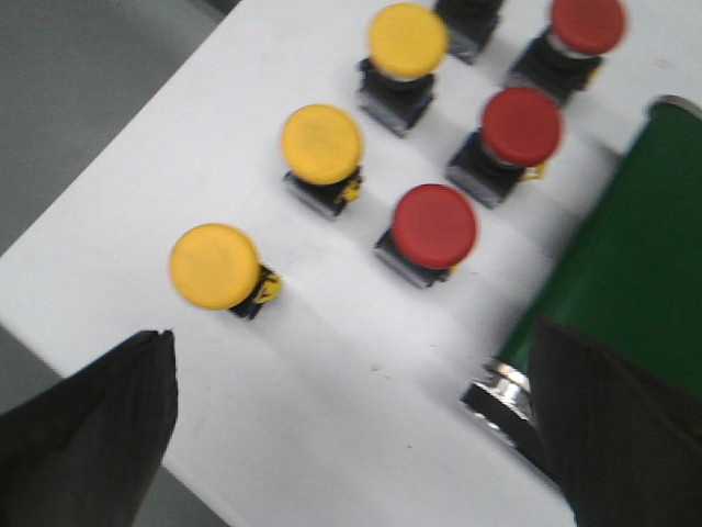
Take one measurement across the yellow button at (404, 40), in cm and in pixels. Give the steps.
Actual size ~ 3.7 cm
Edge pixels: (369, 40), (448, 40)
Size in the image = 448 - 369 = 79 px
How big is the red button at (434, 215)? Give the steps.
Actual size ~ 3.7 cm
Edge pixels: (434, 184), (434, 268)
Size in the image = 268 - 184 = 84 px
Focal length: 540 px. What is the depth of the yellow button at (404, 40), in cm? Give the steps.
Depth = focal length * actual size / size in the image = 540 * 3.7 / 79 = 25.3 cm
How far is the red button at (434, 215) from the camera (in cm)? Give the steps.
Depth = focal length * actual size / size in the image = 540 * 3.7 / 84 = 23.8 cm
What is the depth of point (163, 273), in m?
0.299
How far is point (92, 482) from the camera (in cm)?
7.7
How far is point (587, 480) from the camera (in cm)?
8.9
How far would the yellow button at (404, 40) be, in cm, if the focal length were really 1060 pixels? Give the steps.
Depth = focal length * actual size / size in the image = 1060 * 3.7 / 79 = 49.6 cm
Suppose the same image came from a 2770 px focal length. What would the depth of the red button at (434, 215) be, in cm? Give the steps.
Depth = focal length * actual size / size in the image = 2770 * 3.7 / 84 = 122.0 cm
